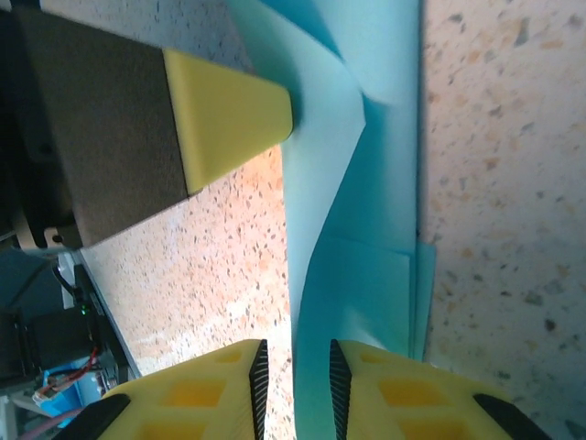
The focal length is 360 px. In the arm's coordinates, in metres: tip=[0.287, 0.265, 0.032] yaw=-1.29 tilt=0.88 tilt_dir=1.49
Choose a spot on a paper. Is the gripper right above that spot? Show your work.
Paper: pixel (365, 229)
Where the gripper would land: (360, 327)
Offset right in the picture ~ 0.003 m
Offset up in the picture ~ 0.030 m
Picture right, in the arm's axes = (cos(yaw), sin(yaw)) = (cos(-1.29), sin(-1.29)) = (0.277, -0.961)
Picture up, in the arm's axes = (-sin(yaw), cos(yaw)) = (0.961, 0.277)
Move = offset right * picture right + offset up * picture up = 0.003 * (0.277, -0.961) + 0.030 * (0.961, 0.277) = (0.030, 0.005) m
Goal = tip + move = (0.287, 0.265) + (0.030, 0.005) = (0.317, 0.270) m
Length of the move = sqrt(0.030**2 + 0.005**2) = 0.030 m
Lined up (within 0.02 m)? 0.030 >= 0.02, so no
